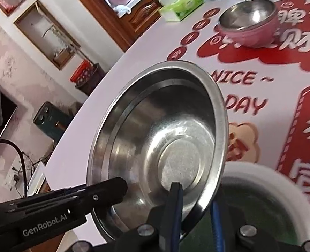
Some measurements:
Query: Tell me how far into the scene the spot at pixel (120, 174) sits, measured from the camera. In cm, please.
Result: Around 21.1 centimetres
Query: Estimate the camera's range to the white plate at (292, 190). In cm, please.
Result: Around 17.3 centimetres
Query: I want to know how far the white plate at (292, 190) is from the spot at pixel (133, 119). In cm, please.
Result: Around 17.7 centimetres
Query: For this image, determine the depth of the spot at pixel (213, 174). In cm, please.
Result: Around 10.5 centimetres
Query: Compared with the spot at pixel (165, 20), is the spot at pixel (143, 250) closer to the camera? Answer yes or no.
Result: Yes
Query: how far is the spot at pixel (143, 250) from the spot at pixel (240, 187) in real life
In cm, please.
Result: Around 16.9 centimetres
